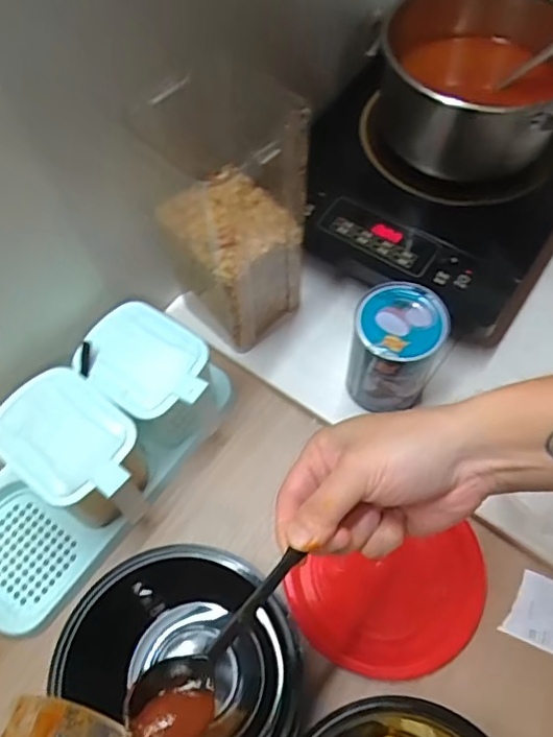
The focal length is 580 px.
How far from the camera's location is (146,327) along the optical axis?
50.2 centimetres

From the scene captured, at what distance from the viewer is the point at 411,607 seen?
0.480 meters

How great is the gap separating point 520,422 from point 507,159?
0.342m

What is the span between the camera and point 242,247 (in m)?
0.489

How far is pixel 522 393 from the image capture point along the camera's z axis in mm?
325

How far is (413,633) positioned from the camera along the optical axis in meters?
0.471

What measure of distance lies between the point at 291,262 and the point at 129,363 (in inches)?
6.90

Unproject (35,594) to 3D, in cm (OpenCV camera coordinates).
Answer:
(-20.4, 19.1, 49.4)

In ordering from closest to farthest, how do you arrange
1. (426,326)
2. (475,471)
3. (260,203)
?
1. (475,471)
2. (426,326)
3. (260,203)

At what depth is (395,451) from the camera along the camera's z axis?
0.304 meters

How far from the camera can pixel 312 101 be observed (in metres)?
0.776

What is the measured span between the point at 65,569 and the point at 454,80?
0.663m

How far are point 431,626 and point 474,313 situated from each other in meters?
0.281

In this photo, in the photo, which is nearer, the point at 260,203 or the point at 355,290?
the point at 260,203

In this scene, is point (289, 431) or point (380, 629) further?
point (289, 431)

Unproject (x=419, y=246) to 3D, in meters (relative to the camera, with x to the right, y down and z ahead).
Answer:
(0.141, -0.120, 0.573)

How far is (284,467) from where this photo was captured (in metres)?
0.559

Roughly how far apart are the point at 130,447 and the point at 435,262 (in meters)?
0.328

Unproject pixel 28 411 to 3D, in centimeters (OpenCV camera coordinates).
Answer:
(-19.5, 3.4, 46.0)

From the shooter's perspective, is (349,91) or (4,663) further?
(349,91)

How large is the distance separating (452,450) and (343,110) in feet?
1.964

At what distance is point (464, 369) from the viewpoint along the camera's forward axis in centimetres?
55.3

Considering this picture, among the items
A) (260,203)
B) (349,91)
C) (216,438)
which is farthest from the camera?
(349,91)
